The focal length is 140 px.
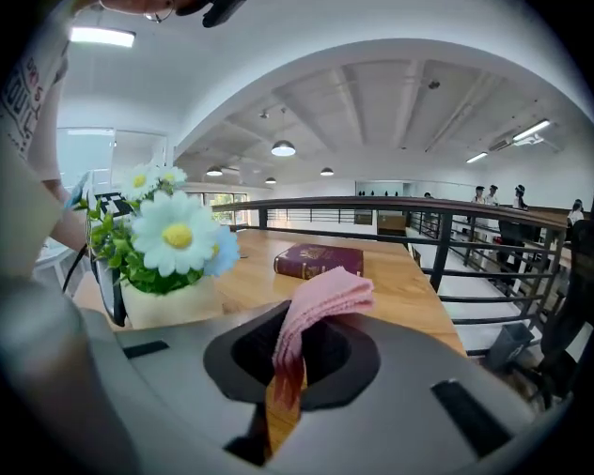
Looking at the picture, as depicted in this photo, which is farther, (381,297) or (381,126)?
(381,126)

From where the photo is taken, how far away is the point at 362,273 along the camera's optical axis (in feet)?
0.935

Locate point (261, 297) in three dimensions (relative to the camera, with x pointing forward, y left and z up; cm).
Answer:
(27.4, 7.1, -12.1)

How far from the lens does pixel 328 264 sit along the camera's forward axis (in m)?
0.327

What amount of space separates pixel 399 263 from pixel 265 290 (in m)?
0.415

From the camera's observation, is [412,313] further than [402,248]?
No

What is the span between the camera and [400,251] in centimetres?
50.6

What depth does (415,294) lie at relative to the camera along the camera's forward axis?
0.795 ft

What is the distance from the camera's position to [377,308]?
22.5 centimetres

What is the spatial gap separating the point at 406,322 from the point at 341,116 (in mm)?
4689

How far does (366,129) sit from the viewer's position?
138.60 inches

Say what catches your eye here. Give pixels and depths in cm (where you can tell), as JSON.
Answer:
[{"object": "book", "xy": [318, 260], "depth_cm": 34.7}, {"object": "folded pink cloth", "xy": [311, 313]}, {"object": "plant", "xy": [164, 244]}]

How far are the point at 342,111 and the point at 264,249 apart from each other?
429.2 centimetres

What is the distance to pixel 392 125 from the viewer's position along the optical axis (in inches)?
119.82

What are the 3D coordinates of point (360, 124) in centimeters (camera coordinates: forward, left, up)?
(335.3, -189.4, 337.9)

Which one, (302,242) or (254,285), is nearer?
(254,285)

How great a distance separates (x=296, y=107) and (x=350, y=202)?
3564mm

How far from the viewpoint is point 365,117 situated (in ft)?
9.883
